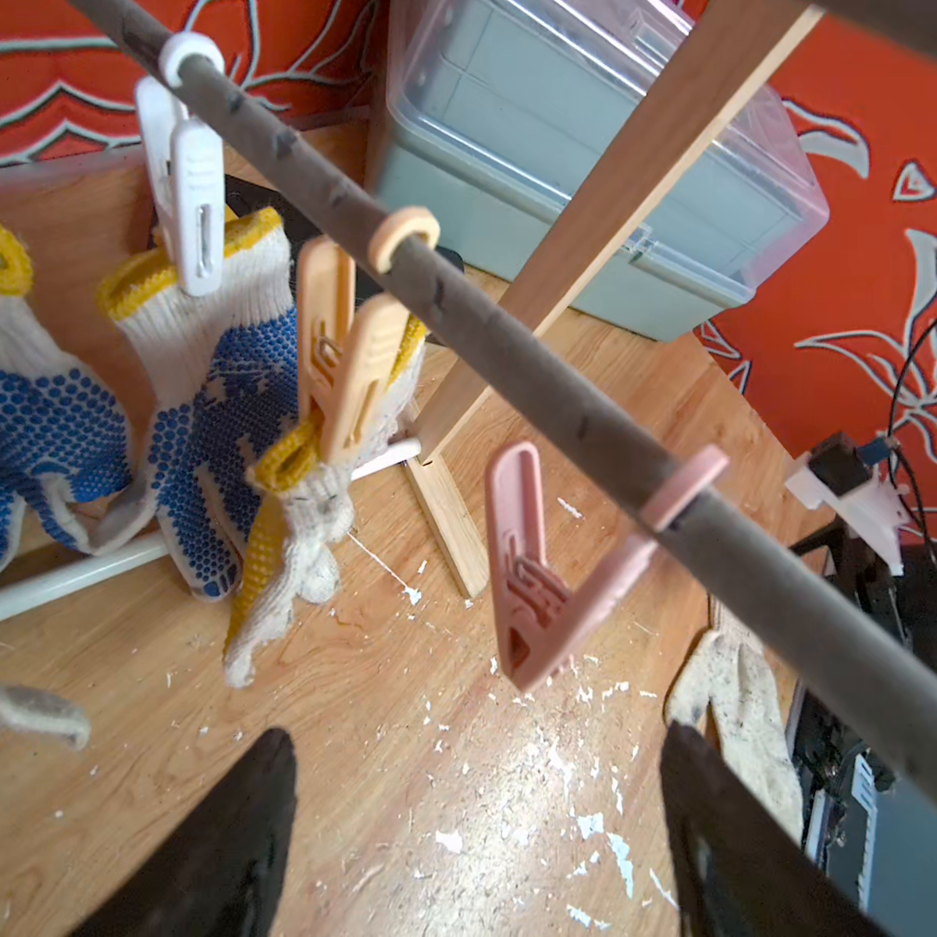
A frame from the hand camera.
If the orange clip at (350, 381) were moved to the other side of the empty pink clip at (536, 567), which way would it travel in the picture, left or right?
right
To switch this shot from landscape to portrait, suppose you rotate it a quarter turn to the left, counterclockwise. Would the empty pink clip at (536, 567) then sit above or below the orange clip at (350, 381)?
above
